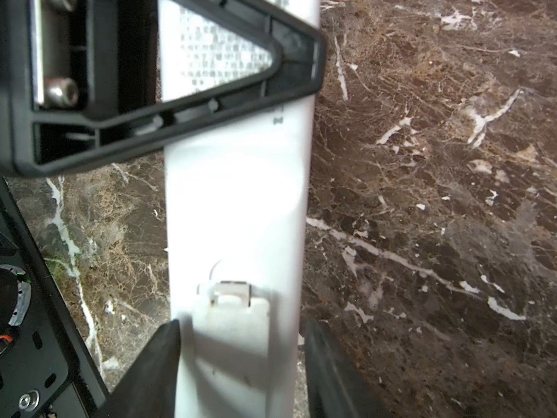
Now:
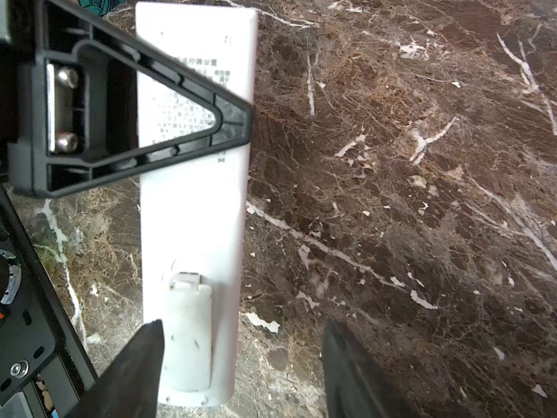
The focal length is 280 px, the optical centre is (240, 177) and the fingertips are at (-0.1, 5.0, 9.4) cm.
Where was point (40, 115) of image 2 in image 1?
[20, 47]
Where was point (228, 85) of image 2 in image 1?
[288, 9]
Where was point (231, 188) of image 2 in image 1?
[291, 161]
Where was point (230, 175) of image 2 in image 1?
[289, 144]
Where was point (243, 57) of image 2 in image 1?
out of view
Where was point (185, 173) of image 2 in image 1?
[228, 141]
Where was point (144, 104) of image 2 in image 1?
[170, 45]
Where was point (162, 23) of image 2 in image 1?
out of view
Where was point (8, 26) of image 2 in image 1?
out of view
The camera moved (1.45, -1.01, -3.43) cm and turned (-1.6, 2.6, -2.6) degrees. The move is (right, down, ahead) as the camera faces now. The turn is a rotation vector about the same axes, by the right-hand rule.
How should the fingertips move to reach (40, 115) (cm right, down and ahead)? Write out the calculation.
Match in image 1: (20, 47)
Lens distortion: small
Without the rotation = (20, 47) rotated by (1.6, -2.6, 2.6) degrees = (2, 21)
Parallax in y = 21 - 115 = -94 px
Pixels from centre = 21 - 177 = -156 px
Depth = (focal length * move down - pixels from centre * move ahead) / parallax = (280 * (-1.01) - (-156) * (-3.43)) / (-94) = (-282.8 - 535.08) / (-94) = -817.88 / (-94) = 8.7 cm
Right of the camera = (x - centre x) * depth / focal length = (40 - 240) * 8.7 / 280 = -6.2 cm
Down from the camera = (y - centre y) * depth / focal length = (115 - 177) * 8.7 / 280 = -1.9 cm
Offset = (right, down, depth) - fingertips = (-6.2, -1.9, 8.7) - (-0.1, 5.0, 9.4) = (-6.1, -6.9, -0.7) cm
Between the fingers? no
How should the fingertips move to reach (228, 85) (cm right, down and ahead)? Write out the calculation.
Match in image 1: (288, 9)
Lens distortion: small
Without the rotation = (288, 9) rotated by (1.6, -2.6, 2.6) degrees = (284, 2)
Parallax in y = 2 - 85 = -83 px
Pixels from centre = 2 - 177 = -175 px
Depth = (focal length * move down - pixels from centre * move ahead) / parallax = (280 * (-1.01) - (-175) * (-3.43)) / (-83) = (-282.8 - 600.25) / (-83) = -883.05 / (-83) = 10.6 cm
Right of the camera ~ -0.5 cm
Down from the camera ~ -3.3 cm
Offset = (right, down, depth) - fingertips = (-0.5, -3.3, 10.6) - (-0.1, 5.0, 9.4) = (-0.4, -8.3, 1.2) cm
Between the fingers? no
